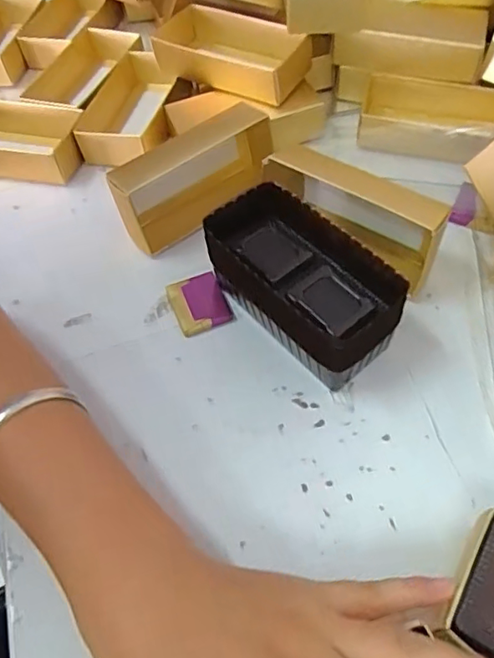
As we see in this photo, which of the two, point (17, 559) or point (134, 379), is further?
point (134, 379)

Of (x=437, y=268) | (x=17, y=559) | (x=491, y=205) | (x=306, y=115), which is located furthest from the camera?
(x=306, y=115)

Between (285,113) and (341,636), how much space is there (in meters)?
0.339

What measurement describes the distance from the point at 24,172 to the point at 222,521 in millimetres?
310

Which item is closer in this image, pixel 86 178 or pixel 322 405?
pixel 322 405

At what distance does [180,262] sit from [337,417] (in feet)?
0.494

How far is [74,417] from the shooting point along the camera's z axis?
0.868ft

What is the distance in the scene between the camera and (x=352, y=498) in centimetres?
28.4

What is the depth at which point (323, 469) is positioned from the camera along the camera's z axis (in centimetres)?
29.2

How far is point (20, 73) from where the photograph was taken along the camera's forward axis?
0.535 m

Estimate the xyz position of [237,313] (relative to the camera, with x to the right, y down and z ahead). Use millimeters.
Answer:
(-5, -10, 351)

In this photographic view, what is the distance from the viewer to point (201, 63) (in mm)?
421

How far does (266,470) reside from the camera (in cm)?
29.4

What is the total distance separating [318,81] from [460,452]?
12.95 inches

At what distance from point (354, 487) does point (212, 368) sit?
4.09 inches

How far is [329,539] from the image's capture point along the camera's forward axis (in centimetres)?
27.4

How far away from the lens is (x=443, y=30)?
42.8 cm

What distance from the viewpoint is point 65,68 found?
1.747ft

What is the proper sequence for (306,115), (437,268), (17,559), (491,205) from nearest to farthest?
(17,559), (491,205), (437,268), (306,115)

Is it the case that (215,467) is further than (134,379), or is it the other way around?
(134,379)

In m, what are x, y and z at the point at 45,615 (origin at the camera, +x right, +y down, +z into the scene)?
(-0.092, 0.131, 0.275)

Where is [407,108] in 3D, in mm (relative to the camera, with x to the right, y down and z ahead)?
(133, -183, 438)

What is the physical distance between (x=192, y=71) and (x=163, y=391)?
0.265m
